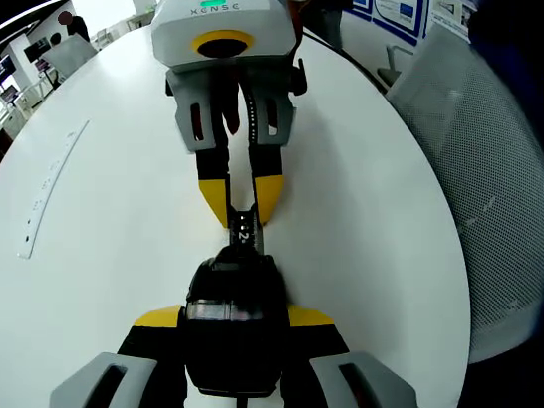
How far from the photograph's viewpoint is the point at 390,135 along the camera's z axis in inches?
9.98

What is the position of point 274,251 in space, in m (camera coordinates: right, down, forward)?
(0.002, 0.039, 0.173)

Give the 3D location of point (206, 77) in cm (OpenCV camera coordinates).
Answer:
(-4.2, -8.9, 12.3)

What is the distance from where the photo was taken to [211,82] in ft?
0.41

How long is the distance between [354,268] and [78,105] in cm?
66.3

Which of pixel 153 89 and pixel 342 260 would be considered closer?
pixel 342 260

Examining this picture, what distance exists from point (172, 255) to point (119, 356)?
0.13 metres

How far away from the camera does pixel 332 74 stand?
0.34 meters

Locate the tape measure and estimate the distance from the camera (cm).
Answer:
(234,345), 7.2 cm

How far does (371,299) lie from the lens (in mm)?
153

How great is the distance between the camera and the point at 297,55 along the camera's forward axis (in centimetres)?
38.5

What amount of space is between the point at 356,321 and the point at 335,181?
134 millimetres

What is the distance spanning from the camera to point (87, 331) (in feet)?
0.38

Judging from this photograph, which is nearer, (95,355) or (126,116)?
(95,355)

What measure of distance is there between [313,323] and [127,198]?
21.7cm

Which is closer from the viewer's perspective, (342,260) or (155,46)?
(155,46)

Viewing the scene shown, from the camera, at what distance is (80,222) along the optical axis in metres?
0.17

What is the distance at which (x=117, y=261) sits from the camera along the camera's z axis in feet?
0.52
